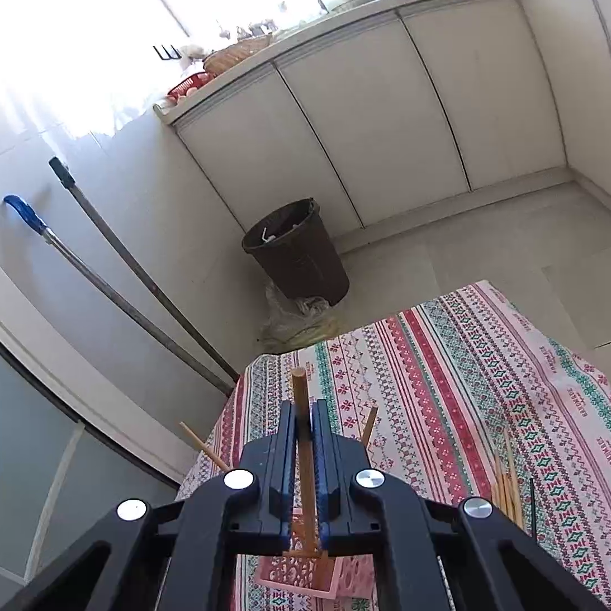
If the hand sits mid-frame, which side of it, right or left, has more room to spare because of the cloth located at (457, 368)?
left
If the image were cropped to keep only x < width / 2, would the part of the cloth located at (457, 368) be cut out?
yes
